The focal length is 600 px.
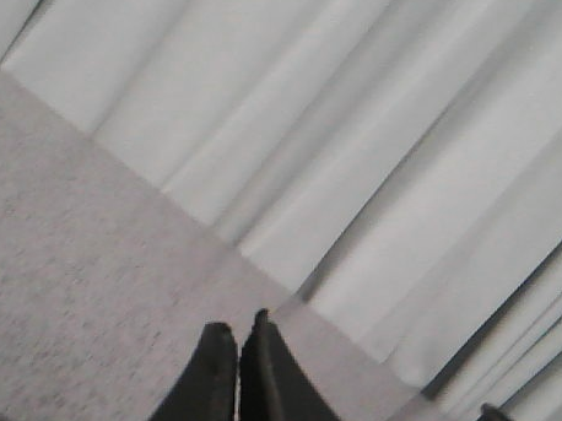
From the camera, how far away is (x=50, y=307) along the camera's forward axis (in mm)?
317

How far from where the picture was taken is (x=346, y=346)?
69.3 centimetres

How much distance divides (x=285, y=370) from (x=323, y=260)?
0.632 metres

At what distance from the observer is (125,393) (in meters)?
0.311

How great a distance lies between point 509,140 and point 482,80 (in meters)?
0.071

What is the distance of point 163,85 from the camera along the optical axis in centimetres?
59.9

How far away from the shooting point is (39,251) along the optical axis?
352 millimetres

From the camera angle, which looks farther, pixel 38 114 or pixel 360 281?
pixel 360 281

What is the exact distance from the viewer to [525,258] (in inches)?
30.61

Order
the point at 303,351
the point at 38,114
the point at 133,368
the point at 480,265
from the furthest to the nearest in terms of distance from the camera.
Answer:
the point at 480,265
the point at 303,351
the point at 38,114
the point at 133,368

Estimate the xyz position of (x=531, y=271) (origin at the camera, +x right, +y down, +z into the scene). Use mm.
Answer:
(313, 76, 788)

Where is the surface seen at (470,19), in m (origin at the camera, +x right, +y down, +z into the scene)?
(0.184, -0.186, 0.601)

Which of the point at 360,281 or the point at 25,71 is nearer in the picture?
the point at 25,71

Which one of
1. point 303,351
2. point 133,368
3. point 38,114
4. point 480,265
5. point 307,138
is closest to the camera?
point 133,368

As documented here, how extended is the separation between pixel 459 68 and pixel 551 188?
216 mm

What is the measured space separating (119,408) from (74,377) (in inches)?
1.08

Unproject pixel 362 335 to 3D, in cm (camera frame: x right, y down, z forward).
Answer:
(9.6, 14.8, 73.0)

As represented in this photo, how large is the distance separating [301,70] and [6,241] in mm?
342

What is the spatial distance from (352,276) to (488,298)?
0.661 ft

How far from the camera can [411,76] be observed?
2.007ft

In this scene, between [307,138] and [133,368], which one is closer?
[133,368]

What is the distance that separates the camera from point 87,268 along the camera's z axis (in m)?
0.379

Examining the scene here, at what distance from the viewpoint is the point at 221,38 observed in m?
0.590
